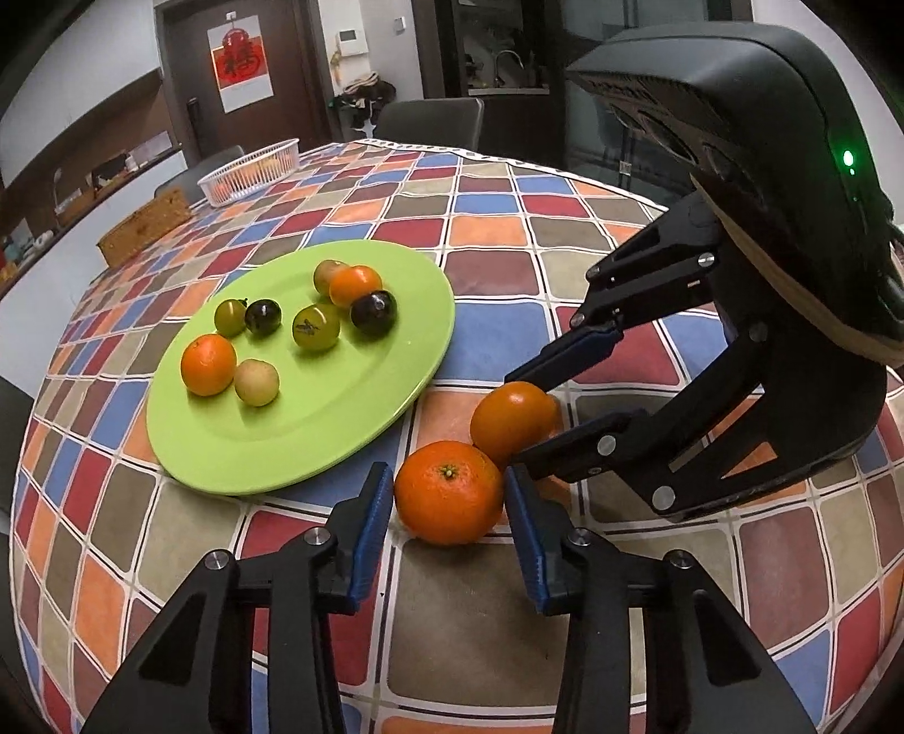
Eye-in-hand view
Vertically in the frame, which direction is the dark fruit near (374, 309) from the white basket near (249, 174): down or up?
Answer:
Down.
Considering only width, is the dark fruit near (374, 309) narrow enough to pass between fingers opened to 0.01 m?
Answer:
No.
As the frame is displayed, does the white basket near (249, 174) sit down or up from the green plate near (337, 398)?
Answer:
Up.
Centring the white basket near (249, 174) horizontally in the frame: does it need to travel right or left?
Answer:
Right.
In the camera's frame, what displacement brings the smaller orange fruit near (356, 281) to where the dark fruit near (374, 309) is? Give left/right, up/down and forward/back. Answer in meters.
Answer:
Right by 0.02 m, down by 0.02 m, back by 0.01 m.
